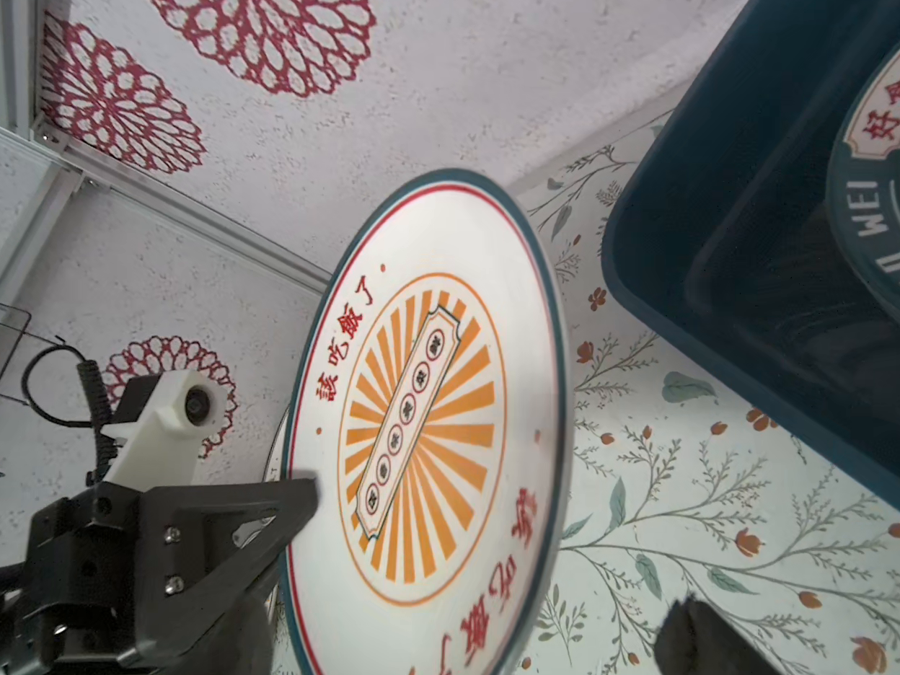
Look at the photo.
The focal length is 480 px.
Can you tell how far the orange sunburst at 426,442 is from the camera? Roughly is fine. Answer: 17 cm.
I want to know how far the dark teal plastic bin at 725,233 is from the camera. Roughly is fine. Answer: 28 cm.
Side offset from my fingertips to the dark teal plastic bin at 725,233? Roughly is fine. Answer: Right by 15 cm.
Gripper-frame vertical error to the dark teal plastic bin at 725,233? Roughly is fine. Answer: Up by 2 cm.
